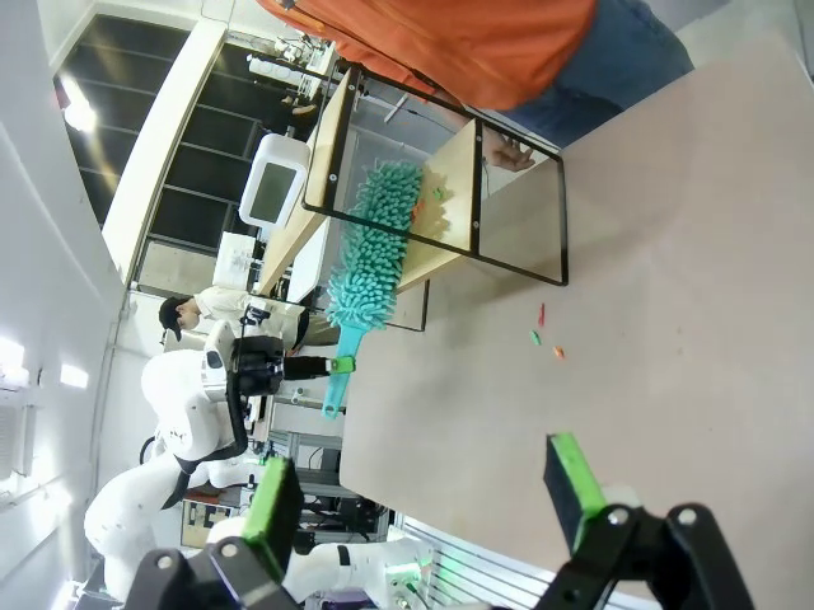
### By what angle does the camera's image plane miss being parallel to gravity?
25°

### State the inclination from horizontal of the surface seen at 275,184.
88°

